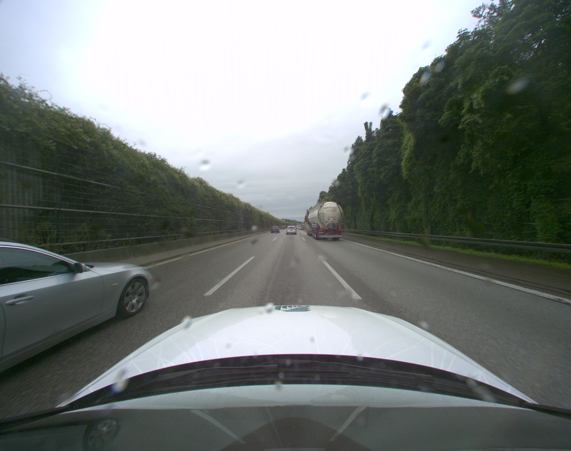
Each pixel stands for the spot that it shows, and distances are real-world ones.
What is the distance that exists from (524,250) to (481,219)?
2.68 meters

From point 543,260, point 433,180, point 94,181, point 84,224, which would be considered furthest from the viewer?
point 433,180

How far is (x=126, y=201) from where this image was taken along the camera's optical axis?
8783 mm

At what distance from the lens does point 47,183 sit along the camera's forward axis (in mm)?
6236

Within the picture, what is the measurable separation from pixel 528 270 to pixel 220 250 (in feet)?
44.3

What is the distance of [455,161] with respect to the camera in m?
12.9

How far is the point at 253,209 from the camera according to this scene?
115ft

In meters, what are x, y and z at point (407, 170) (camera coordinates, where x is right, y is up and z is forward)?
(9.37, 4.19, 17.02)

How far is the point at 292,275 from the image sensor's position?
6.60m

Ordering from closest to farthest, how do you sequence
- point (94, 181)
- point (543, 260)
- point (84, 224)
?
point (84, 224) < point (94, 181) < point (543, 260)

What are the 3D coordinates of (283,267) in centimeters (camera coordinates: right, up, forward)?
(-21, -155, 770)

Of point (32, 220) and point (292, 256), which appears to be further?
point (292, 256)

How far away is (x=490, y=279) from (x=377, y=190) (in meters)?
20.1

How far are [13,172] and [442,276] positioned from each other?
11781 mm

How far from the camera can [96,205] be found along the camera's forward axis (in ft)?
24.4

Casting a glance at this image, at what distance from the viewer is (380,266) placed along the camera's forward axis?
7.70 m

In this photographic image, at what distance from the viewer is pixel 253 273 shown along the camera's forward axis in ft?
22.6

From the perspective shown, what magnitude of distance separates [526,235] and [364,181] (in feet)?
49.5

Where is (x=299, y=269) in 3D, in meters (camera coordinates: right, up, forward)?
(0.35, -1.55, 7.46)

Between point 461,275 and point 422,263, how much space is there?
203 centimetres

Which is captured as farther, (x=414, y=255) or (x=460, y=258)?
(x=414, y=255)

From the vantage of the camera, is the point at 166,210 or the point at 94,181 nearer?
the point at 94,181

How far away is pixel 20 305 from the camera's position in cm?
216
